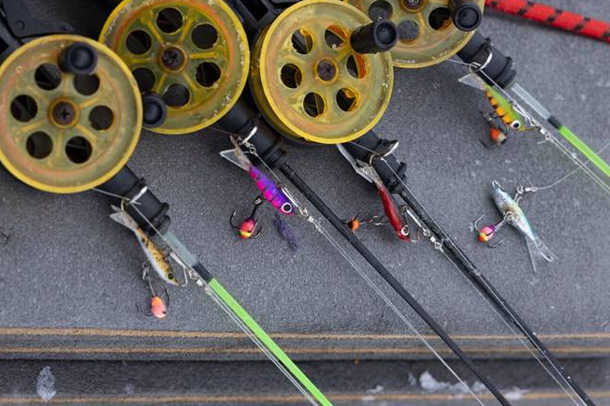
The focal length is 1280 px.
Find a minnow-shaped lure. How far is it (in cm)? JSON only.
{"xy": [516, 222], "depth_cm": 57.7}
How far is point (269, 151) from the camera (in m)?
0.530
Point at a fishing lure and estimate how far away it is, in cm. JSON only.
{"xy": [383, 196], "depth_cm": 55.6}
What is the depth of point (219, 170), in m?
0.549
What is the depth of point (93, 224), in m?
0.528
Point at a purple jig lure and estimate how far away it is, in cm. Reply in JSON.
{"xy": [265, 183], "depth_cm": 53.4}
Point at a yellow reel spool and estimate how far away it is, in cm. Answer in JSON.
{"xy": [62, 117], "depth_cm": 49.4}
